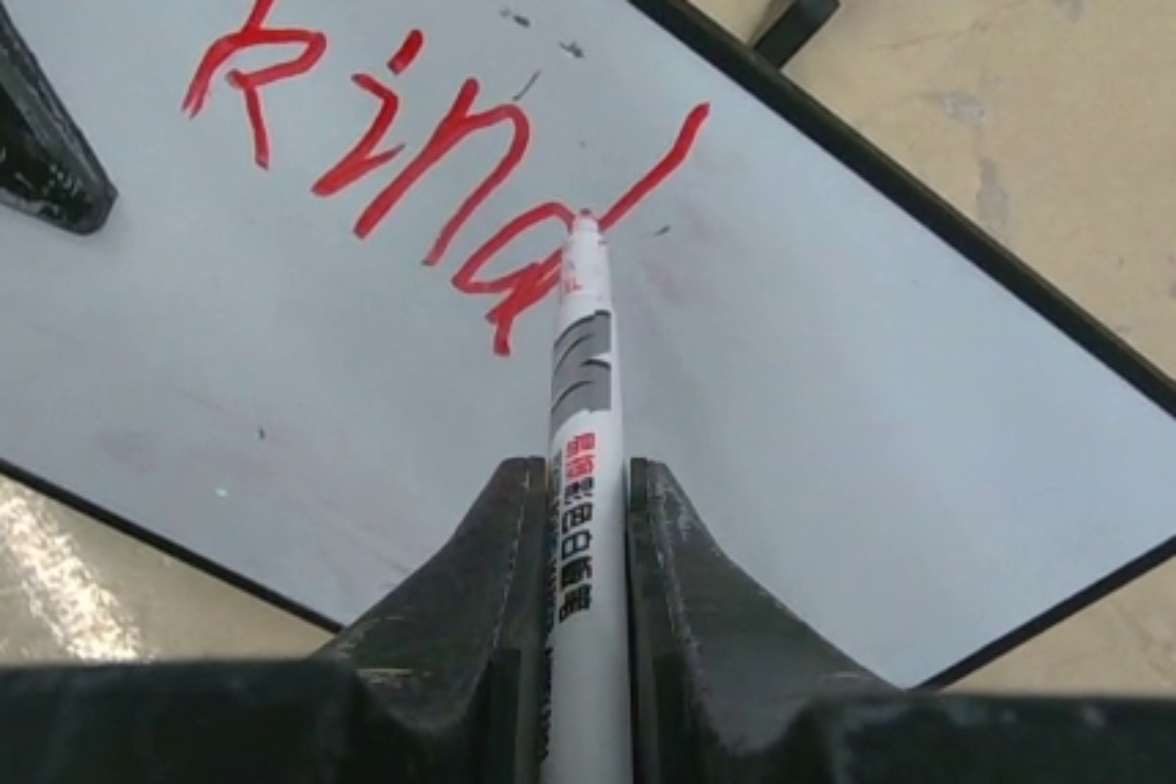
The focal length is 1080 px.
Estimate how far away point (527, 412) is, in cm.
25.0
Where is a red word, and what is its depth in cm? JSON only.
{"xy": [300, 47], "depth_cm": 19.8}
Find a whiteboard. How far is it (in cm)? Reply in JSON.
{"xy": [270, 385], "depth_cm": 25.4}
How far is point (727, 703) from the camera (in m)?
0.070
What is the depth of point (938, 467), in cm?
24.5
